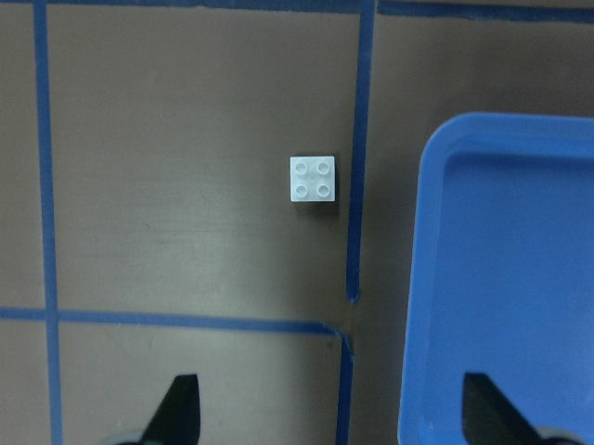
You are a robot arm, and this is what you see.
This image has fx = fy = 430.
Operator: Which side, right or left, should the arm veer to avoid clipping the blue tray at (x=502, y=301)?
Robot: Left
Operator: If you stood in front of the camera looking at it, would the blue tray at (x=502, y=301) be on your left?
Robot: Yes
